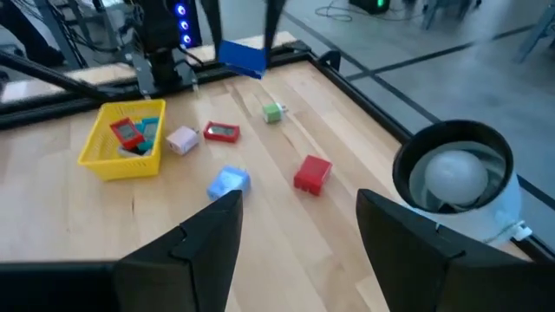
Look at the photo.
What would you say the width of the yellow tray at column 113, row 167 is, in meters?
0.121m.
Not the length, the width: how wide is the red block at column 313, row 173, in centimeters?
4.3cm.
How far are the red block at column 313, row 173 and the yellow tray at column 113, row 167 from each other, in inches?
12.3in.
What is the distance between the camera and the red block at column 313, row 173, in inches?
17.7in.
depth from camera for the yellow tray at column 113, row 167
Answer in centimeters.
43.4cm.
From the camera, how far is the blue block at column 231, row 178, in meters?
0.440m.
